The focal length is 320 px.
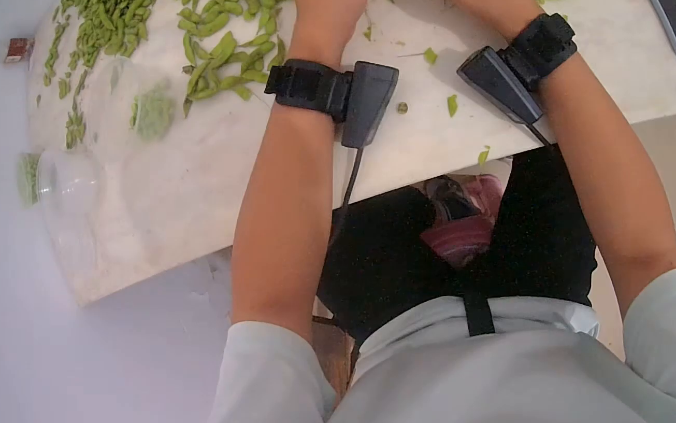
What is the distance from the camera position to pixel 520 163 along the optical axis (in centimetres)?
45.9

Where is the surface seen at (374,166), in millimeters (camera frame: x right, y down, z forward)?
(32, -40, 281)

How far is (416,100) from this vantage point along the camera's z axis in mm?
256

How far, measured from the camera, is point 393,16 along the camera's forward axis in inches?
9.59

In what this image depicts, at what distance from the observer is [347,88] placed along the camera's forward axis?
23.3 centimetres

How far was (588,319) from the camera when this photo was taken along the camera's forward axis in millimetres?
315

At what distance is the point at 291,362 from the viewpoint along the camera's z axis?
0.223 meters

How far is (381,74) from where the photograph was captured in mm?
226

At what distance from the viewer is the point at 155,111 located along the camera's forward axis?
329 millimetres

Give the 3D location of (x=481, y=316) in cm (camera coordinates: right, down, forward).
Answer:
(17.3, 12.6, 34.4)

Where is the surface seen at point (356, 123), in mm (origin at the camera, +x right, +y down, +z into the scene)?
(13, -69, 242)

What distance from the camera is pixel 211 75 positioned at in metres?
0.294
